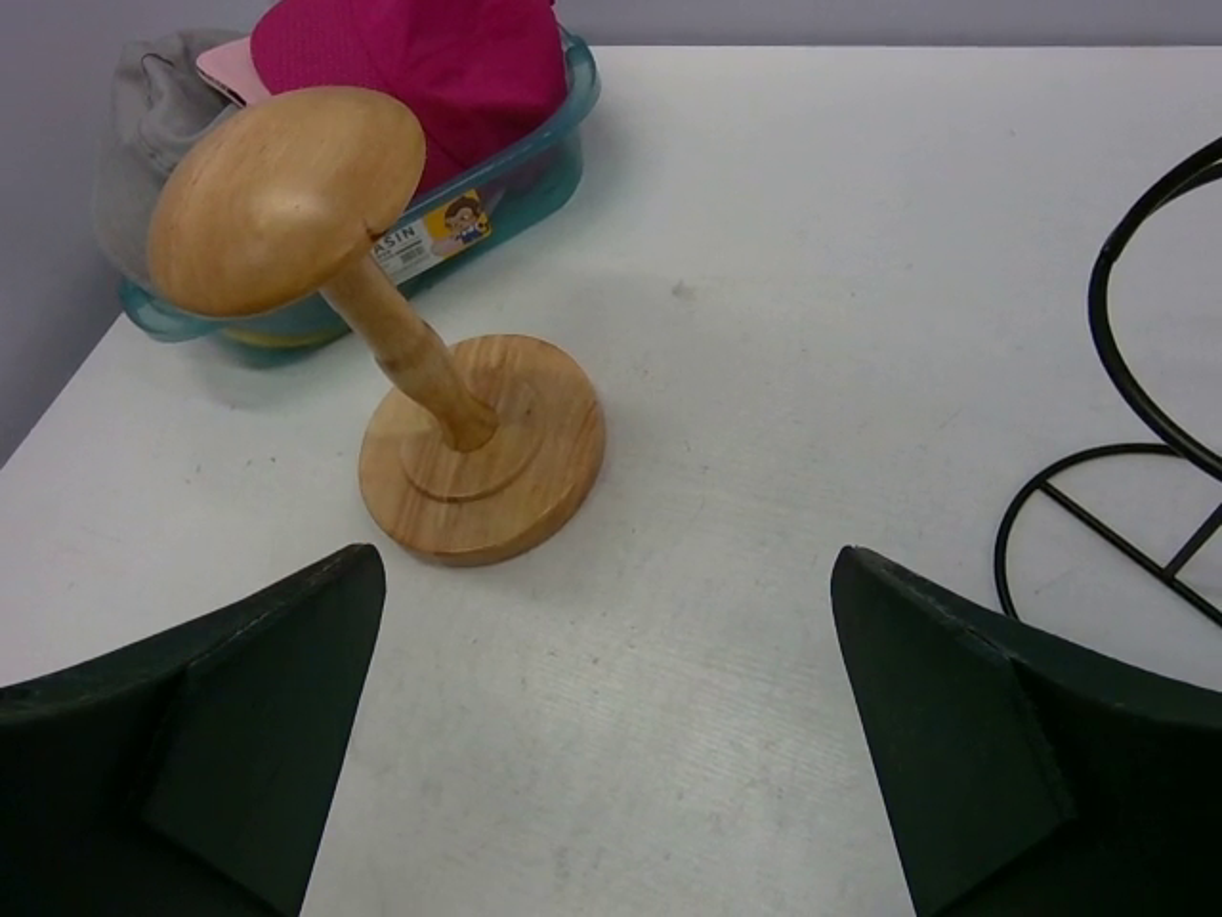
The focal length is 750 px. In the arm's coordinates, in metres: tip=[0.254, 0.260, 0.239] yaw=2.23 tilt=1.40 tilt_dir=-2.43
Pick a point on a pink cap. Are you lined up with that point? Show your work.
Pink cap: pixel (472, 65)
Spot straight below the gripper: (741, 745)
Error right in the picture ≈ -0.124 m
Error up in the picture ≈ 0.408 m
Picture right, in the arm's axes = (cos(yaw), sin(yaw)) = (cos(2.23), sin(2.23)) = (-0.612, 0.790)
Picture up, in the arm's axes = (-sin(yaw), cos(yaw)) = (-0.790, -0.612)
Move = error right × picture right + error up × picture up = -0.124 × (-0.612, 0.790) + 0.408 × (-0.790, -0.612) = (-0.246, -0.348) m
New position = tip + move = (0.254, 0.260) + (-0.246, -0.348) = (0.008, -0.088) m
Distance to move = √((-0.246)² + (-0.348)²) = 0.426 m
Lined up (within 0.02 m)? 0.426 ≥ 0.02, so no
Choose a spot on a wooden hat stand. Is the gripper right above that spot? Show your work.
Wooden hat stand: pixel (482, 453)
Spot straight below the gripper: (741, 745)
Error right in the picture ≈ -0.133 m
Error up in the picture ≈ 0.164 m
Picture right, in the arm's axes = (cos(yaw), sin(yaw)) = (cos(2.23), sin(2.23)) = (-0.612, 0.790)
Picture up, in the arm's axes = (-sin(yaw), cos(yaw)) = (-0.790, -0.612)
Move = error right × picture right + error up × picture up = -0.133 × (-0.612, 0.790) + 0.164 × (-0.790, -0.612) = (-0.048, -0.205) m
New position = tip + move = (0.254, 0.260) + (-0.048, -0.205) = (0.206, 0.055) m
Distance to move = √((-0.048)² + (-0.205)²) = 0.211 m
Lined up (within 0.02 m)? 0.211 ≥ 0.02, so no
